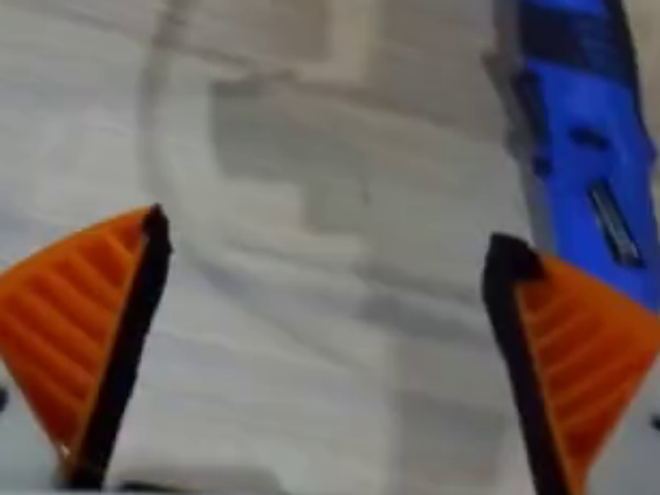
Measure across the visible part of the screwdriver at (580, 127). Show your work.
True size ~ 4.6 cm
Endpoints: (534, 138), (641, 115)
Size in pixels = sqrt((641 - 534)**2 + (138 - 115)**2) = 109 px
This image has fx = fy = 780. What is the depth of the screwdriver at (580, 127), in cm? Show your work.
Distance from the camera = focal length * true size / size in pixels = 780 * 4.6 / 109 = 32.9 cm
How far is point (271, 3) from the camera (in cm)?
35.5
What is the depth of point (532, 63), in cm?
33.7
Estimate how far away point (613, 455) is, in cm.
14.0
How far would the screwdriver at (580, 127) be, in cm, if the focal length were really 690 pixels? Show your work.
Distance from the camera = focal length * true size / size in pixels = 690 * 4.6 / 109 = 29.1 cm
